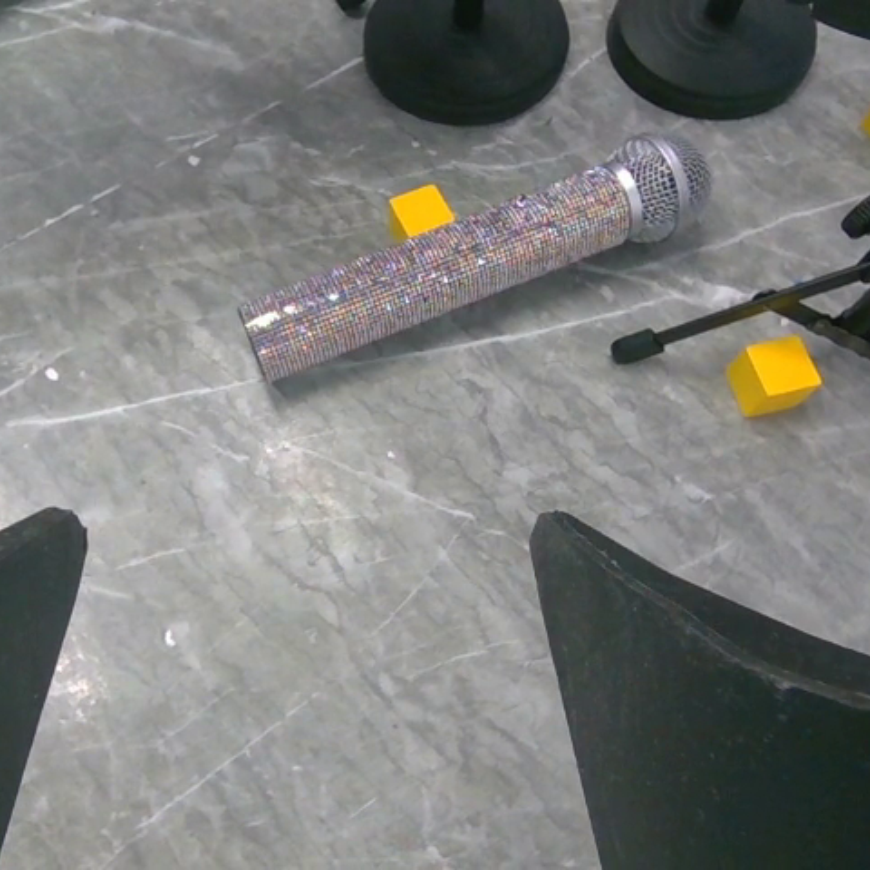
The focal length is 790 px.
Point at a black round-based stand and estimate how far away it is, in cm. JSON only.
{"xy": [463, 62], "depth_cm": 42.8}
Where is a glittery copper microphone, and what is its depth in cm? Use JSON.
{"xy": [624, 203], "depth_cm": 36.0}
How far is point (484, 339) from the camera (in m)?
0.383
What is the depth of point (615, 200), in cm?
35.9
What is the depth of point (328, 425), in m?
0.371
